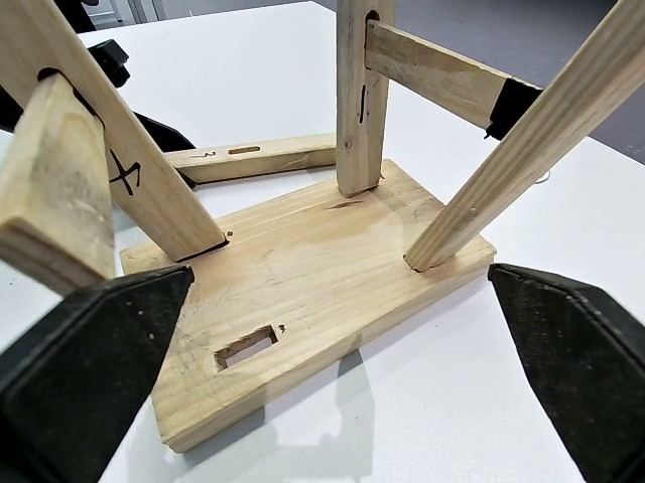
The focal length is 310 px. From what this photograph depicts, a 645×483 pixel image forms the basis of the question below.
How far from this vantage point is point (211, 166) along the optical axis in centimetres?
29.1

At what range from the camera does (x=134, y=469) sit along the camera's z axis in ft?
0.513

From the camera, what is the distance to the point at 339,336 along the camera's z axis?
17.6 cm

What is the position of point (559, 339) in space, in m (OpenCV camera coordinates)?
(0.051, 0.019, 0.069)

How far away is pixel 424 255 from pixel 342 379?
0.304ft

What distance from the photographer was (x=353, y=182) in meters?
0.254

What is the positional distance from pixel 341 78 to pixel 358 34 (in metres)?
0.027

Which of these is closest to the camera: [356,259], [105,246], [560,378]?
[560,378]

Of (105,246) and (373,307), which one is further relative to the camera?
(373,307)

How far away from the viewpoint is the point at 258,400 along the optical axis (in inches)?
6.57

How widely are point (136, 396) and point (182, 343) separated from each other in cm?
10.7

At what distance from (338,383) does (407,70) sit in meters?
0.189

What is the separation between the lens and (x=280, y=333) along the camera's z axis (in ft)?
0.581

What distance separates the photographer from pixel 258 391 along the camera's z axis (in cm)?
16.1

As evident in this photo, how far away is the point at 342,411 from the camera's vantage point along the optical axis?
0.174m

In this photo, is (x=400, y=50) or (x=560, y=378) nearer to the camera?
(x=560, y=378)

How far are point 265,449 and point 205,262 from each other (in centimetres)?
12.2

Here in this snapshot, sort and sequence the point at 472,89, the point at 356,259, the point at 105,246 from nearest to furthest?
the point at 105,246 < the point at 472,89 < the point at 356,259

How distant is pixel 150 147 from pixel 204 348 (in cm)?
11.2

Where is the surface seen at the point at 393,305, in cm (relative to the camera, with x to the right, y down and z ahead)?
(3.8, 3.0, 18.8)

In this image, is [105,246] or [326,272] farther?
[326,272]

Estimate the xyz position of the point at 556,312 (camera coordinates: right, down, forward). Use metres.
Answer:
(0.051, 0.012, 0.069)

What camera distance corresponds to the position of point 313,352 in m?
0.170
